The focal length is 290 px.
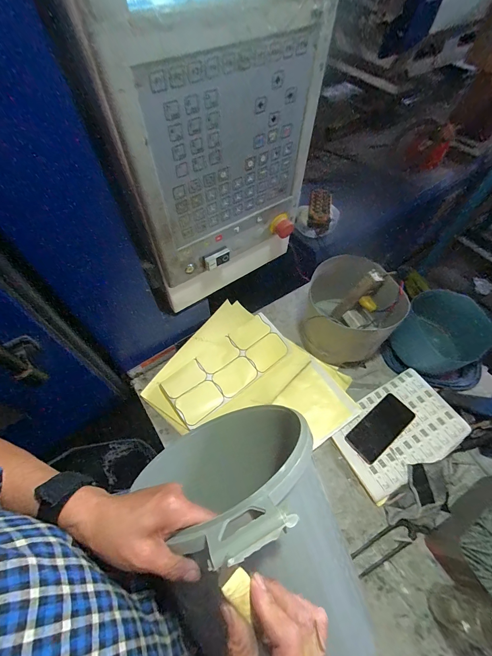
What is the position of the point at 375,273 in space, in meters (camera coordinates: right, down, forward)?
(0.319, -0.135, 0.721)

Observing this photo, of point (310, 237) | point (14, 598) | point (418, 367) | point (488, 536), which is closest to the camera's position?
point (14, 598)

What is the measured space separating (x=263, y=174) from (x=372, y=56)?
146.9 cm

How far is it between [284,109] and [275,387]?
575 millimetres

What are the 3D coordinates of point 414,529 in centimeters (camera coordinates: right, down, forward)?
(35.0, 41.7, 60.4)

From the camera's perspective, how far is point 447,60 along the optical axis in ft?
5.375

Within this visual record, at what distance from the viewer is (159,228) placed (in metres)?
0.462

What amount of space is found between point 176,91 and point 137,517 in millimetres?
459

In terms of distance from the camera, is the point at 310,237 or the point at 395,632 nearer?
the point at 395,632

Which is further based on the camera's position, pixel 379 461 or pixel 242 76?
pixel 379 461

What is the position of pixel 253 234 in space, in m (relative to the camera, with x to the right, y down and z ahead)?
(0.015, -0.200, 0.622)

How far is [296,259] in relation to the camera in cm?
110.1

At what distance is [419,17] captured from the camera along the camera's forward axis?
1312mm

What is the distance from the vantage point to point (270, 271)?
111.6 centimetres

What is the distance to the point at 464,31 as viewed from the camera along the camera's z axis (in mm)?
1493

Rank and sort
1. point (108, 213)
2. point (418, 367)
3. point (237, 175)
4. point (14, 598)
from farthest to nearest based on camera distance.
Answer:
point (418, 367)
point (237, 175)
point (108, 213)
point (14, 598)

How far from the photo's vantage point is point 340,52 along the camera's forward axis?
54.26 inches

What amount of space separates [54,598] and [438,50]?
240.9 centimetres

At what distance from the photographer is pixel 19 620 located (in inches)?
6.61

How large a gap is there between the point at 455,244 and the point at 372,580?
78.53 inches

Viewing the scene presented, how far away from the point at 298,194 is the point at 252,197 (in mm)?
133

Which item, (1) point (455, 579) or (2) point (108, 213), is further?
(1) point (455, 579)

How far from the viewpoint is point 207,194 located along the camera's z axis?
486 millimetres
